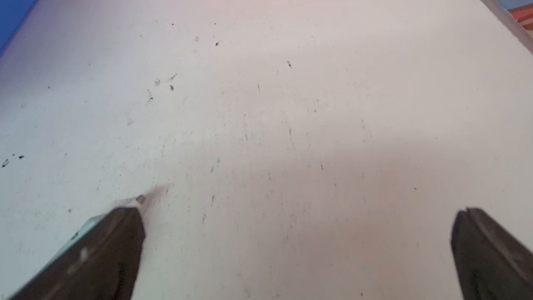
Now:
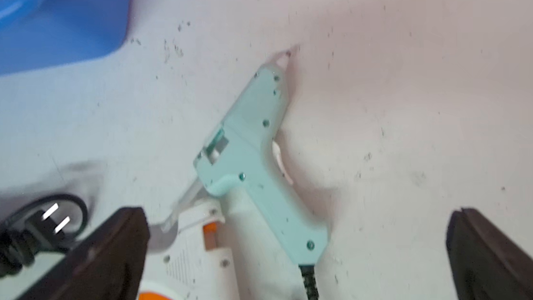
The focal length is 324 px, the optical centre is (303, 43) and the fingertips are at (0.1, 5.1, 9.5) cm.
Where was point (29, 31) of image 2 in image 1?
out of view
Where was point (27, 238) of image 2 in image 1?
out of view
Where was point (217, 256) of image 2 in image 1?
out of view
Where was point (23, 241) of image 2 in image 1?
out of view
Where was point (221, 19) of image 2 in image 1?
[69, 150]
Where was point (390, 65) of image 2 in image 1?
[292, 213]
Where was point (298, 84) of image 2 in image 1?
[152, 247]
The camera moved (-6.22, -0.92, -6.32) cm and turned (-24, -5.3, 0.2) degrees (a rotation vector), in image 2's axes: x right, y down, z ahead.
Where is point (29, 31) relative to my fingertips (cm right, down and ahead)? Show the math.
Same point in image 1: out of view, so can't triangulate
Depth: about 23.1 cm
Right of the camera = (x - centre x) * depth / focal length = (29 - 303) * 23.1 / 324 = -19.5 cm
Down from the camera = (y - centre y) * depth / focal length = (31 - 43) * 23.1 / 324 = -0.9 cm
From the fingertips = (right, down, depth) - fingertips = (-19.5, -0.9, 23.1) - (0.1, 5.1, 9.5) = (-19.6, -6.0, 13.6) cm
Between the fingers? no
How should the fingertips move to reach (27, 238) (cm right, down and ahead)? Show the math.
Same point in image 1: out of view, so can't triangulate
Depth: about 23.3 cm
Right of the camera: about -19.9 cm
Down from the camera: about 13.1 cm
From the fingertips = (right, down, depth) - fingertips = (-19.9, 13.1, 23.3) - (0.1, 5.1, 9.5) = (-20.0, 8.0, 13.8) cm
Between the fingers? no
